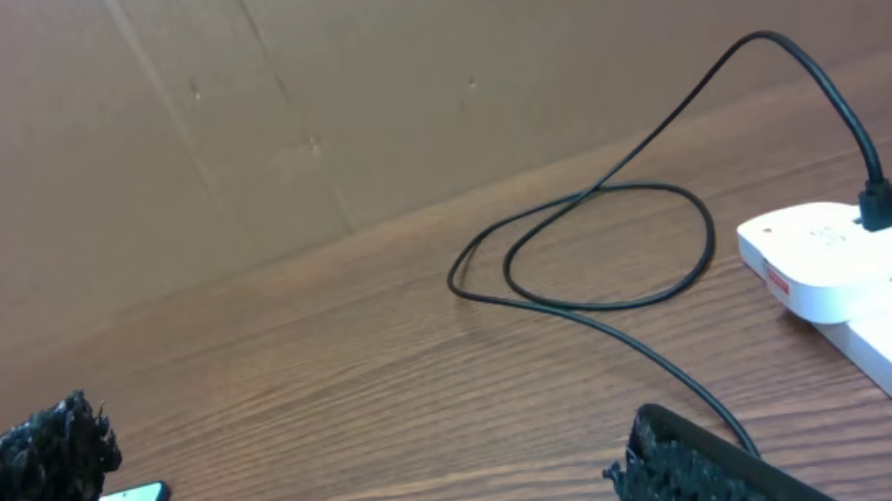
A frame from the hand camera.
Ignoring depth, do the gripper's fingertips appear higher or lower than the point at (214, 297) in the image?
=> The gripper's fingertips are lower in the image.
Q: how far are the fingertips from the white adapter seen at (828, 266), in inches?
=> Estimated at 10.5 in.
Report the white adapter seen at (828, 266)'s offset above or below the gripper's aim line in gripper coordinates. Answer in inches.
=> You'd move 1.8 in down.
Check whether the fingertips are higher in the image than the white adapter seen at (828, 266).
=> No.
